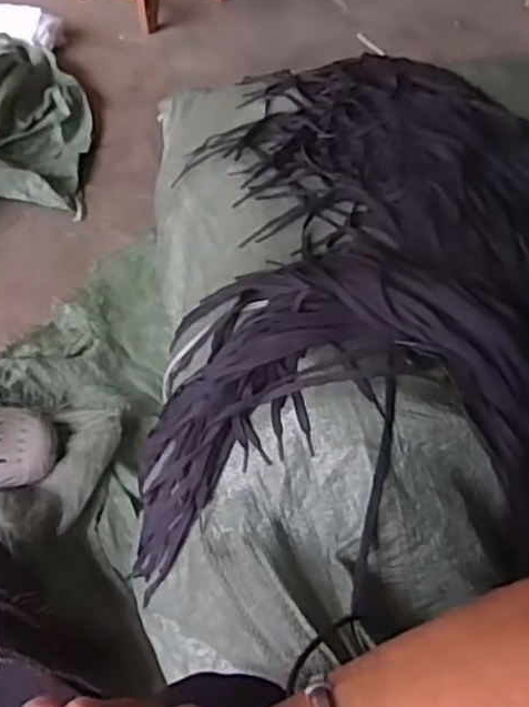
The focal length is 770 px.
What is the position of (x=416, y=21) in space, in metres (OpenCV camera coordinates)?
(0.384, -0.837, 1.905)

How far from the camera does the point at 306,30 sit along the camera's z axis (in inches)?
72.97

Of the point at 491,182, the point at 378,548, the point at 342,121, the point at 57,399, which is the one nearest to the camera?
the point at 378,548

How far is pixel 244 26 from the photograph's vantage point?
1.82 m

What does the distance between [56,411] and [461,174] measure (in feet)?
2.01

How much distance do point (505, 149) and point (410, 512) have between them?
1.500 ft

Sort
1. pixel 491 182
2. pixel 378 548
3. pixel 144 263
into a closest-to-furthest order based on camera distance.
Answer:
pixel 378 548, pixel 491 182, pixel 144 263

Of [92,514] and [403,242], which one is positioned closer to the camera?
[403,242]

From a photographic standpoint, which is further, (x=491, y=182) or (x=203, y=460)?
(x=491, y=182)

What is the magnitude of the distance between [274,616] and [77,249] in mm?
832

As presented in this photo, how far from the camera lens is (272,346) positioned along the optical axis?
70.6cm

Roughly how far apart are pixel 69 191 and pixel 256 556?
919 mm

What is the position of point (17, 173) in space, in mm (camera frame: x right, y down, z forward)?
(-421, -309, 1332)

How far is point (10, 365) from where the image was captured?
1080 millimetres

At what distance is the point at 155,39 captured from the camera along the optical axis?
1.78 metres

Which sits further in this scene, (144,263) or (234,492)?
(144,263)

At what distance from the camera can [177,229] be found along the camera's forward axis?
3.165ft

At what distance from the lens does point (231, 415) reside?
2.247 ft

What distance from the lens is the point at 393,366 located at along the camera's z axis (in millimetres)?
676

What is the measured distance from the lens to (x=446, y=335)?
0.67 m

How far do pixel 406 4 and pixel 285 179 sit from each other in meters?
1.28

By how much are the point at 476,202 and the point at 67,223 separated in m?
0.79

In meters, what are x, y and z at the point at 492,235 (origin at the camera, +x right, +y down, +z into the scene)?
(0.233, -0.120, 0.771)
